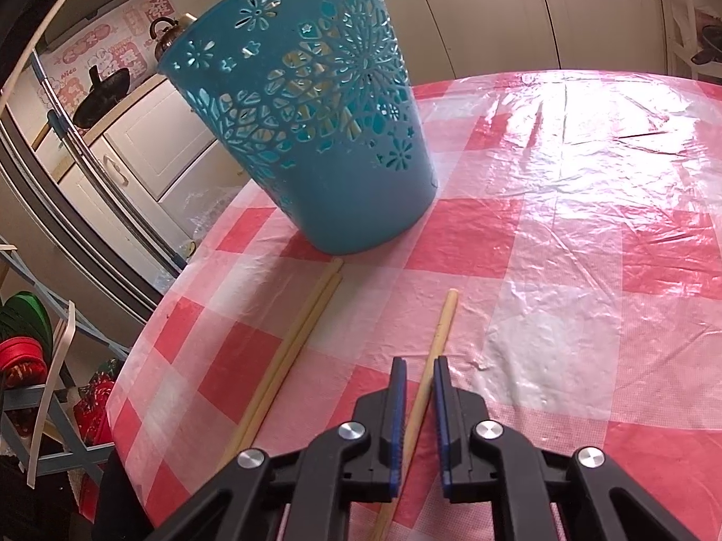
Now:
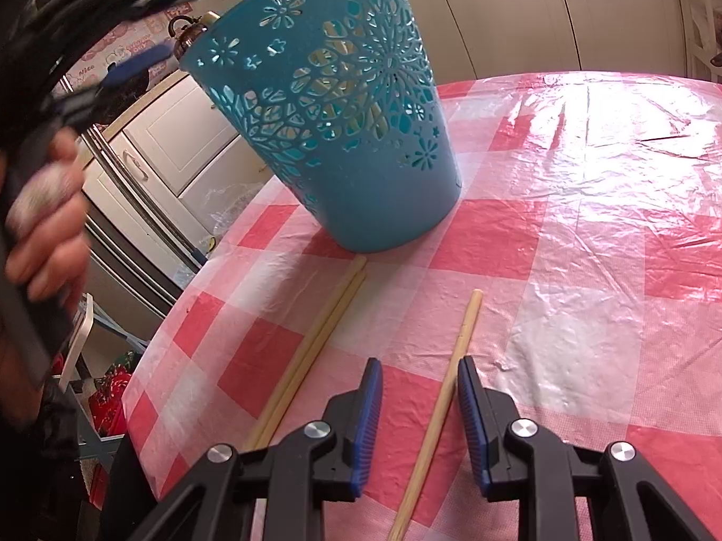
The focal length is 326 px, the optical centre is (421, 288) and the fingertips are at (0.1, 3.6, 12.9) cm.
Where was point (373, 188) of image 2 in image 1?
[346, 189]
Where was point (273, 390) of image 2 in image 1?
[253, 394]
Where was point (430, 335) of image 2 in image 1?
[406, 335]
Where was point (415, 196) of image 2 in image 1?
[389, 196]
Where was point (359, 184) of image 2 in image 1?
[333, 185]
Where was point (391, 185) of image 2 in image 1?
[365, 185]
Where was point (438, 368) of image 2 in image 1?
[415, 369]
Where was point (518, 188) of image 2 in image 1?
[494, 187]
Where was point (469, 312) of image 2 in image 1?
[445, 311]
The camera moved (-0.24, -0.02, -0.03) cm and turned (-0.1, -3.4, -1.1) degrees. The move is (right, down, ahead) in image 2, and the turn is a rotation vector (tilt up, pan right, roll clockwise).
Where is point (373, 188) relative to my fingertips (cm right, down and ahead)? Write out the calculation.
Same point in image 1: (346, 189)
Lens distortion: small
Corrected for the turn = (346, 189) rotated by (0.1, 3.4, 1.1) degrees = (368, 188)
Shift in x = 368 - 373 = -5 px, too small to triangulate
Depth by eye ~ 16.1 cm
Right of the camera ~ -2.5 cm
Down from the camera ~ -5.2 cm
Offset = (right, down, depth) - fingertips = (-2.5, -5.2, 16.1) - (0.1, 3.6, 12.9) = (-2.6, -8.8, 3.2) cm
Between the fingers? no
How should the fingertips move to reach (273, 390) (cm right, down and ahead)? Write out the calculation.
Same point in image 1: (253, 394)
Lens distortion: too large to triangulate
Depth by eye ~ 16.0 cm
Right of the camera ~ -8.2 cm
Down from the camera ~ 5.6 cm
Offset = (right, down, depth) - fingertips = (-8.2, 5.6, 16.0) - (0.1, 3.6, 12.9) = (-8.3, 2.0, 3.1) cm
Between the fingers? no
